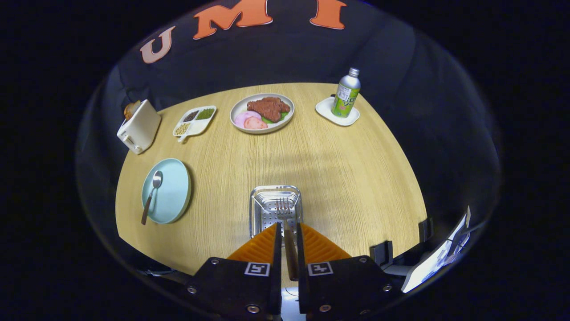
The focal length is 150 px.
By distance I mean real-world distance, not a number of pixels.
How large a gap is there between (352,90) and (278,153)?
28.8 centimetres

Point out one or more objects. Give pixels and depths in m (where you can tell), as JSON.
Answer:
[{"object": "dark cloth wall", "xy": [285, 53]}, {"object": "wire cutlery holder", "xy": [256, 209]}, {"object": "light wood-grain table", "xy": [338, 169], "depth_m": 0.348}]

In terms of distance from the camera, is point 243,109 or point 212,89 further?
point 212,89

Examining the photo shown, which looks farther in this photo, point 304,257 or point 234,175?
point 234,175

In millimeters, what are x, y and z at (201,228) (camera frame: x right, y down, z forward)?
(-211, 169, 273)

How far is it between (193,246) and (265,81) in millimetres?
813

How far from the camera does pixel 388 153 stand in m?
0.374

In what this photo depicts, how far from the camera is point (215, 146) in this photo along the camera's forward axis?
0.383 meters

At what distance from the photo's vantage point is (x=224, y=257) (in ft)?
0.788

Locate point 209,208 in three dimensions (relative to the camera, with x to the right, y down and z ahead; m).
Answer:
(-0.188, 0.115, 0.297)

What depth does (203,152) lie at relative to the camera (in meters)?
0.375

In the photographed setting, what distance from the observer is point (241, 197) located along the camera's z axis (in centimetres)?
31.3

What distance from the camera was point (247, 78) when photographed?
58.0cm

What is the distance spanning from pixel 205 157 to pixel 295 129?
0.274m

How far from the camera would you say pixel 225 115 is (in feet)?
1.497

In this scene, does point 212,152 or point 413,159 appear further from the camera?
point 413,159

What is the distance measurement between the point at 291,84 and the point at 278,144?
395 millimetres

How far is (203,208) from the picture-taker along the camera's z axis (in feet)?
0.970
